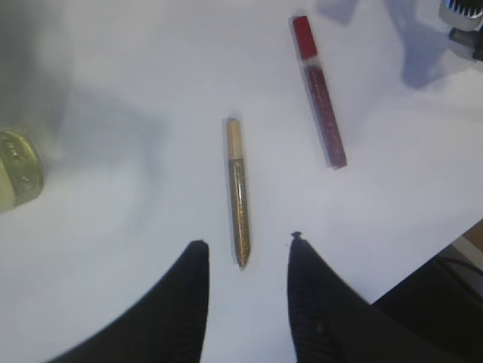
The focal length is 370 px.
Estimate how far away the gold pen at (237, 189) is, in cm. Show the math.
Physical size: about 12.9 cm
Edge pixels: (232, 118), (244, 268)
Size in pixels = sqrt((244 - 232)^2 + (268 - 118)^2) = 150 px
Depth = focal length * physical size / size in pixels = 370 * 12.9 / 150 = 31.8 cm
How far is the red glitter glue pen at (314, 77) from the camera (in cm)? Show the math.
Physical size: about 12.9 cm
Edge pixels: (298, 16), (338, 167)
Size in pixels = sqrt((338 - 298)^2 + (167 - 16)^2) = 156 px
Depth = focal length * physical size / size in pixels = 370 * 12.9 / 156 = 30.6 cm
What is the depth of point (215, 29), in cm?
30.7
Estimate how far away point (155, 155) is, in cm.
31.6
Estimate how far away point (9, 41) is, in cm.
29.5
